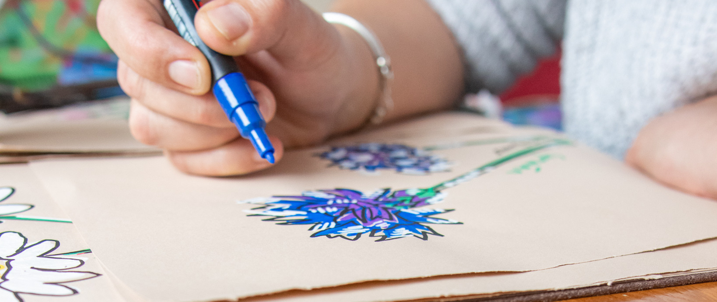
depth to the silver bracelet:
27.8 centimeters
